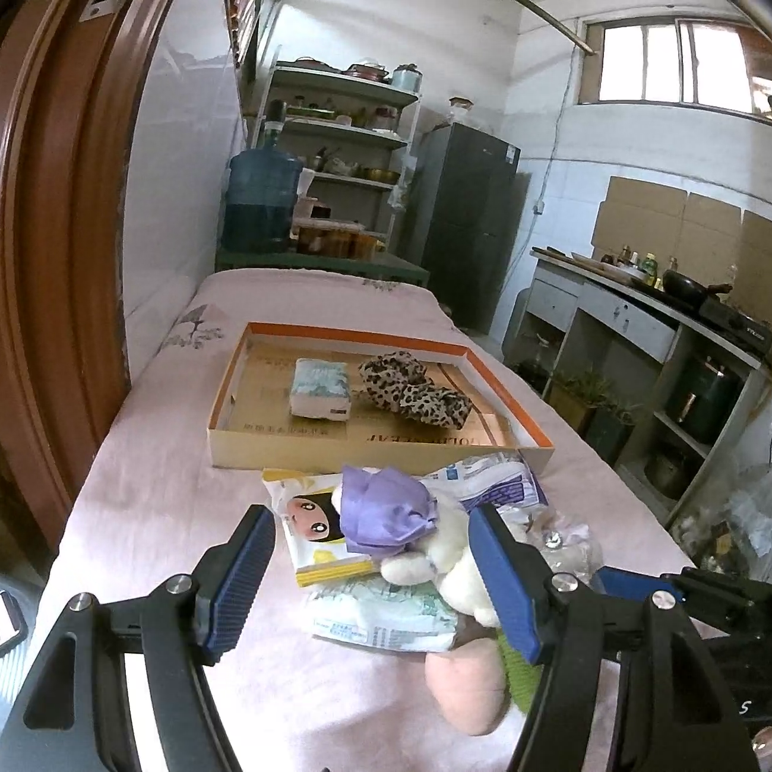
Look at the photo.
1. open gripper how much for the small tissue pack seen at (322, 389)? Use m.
0.052 m
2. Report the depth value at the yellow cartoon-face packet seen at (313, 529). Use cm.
19.7 cm
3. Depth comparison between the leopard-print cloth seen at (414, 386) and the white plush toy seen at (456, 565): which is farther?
the leopard-print cloth
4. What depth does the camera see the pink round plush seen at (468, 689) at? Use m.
0.122 m
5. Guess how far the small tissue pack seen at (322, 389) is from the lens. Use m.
0.311 m
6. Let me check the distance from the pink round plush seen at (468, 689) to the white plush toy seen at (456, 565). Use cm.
6.1 cm
